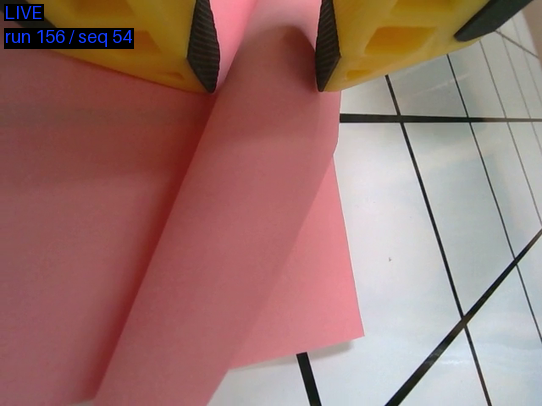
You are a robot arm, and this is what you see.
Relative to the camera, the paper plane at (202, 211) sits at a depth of 7.8 centimeters.
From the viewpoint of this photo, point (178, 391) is 6.6 centimeters away.
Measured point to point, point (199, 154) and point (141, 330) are 4.1 centimeters apart.
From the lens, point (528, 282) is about 22.6 centimeters away.
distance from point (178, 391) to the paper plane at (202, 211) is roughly 3.8 centimeters
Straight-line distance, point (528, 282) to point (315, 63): 22.4 centimeters.
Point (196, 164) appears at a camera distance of 8.1 centimeters.
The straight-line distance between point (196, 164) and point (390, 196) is 8.9 centimeters.
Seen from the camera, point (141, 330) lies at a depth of 6.5 centimeters.
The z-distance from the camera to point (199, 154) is 8.2 centimeters.
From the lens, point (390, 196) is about 13.8 centimeters away.
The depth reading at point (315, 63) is 10.8 centimeters.
